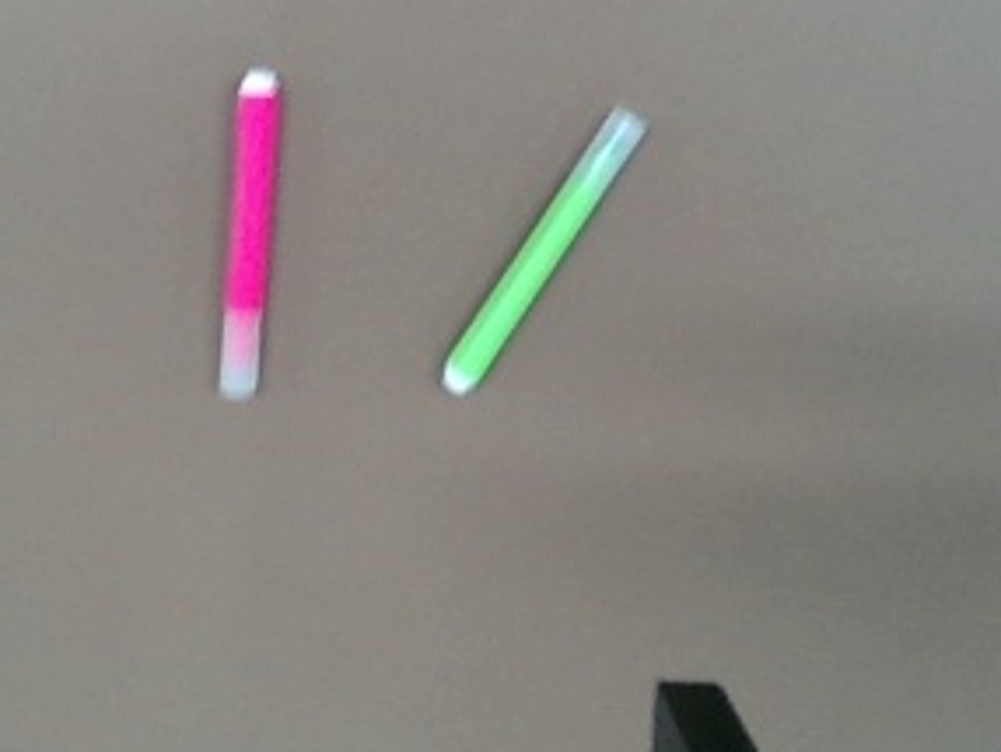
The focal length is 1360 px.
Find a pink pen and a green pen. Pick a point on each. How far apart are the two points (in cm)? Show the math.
Pink pen: at (260, 92), depth ≈ 54.0 cm
Green pen: at (617, 138), depth ≈ 54.3 cm
Offset in the image plane ≈ 14.4 cm
Depth offset = 54.3 − 54.0 = 0.3 cm
Distance = √(offset in the image plane² + depth offset²) = √(14.4² + 0.3²) = 14.4 cm
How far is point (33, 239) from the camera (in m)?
0.56
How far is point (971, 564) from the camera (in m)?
0.58
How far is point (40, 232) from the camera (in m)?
0.56
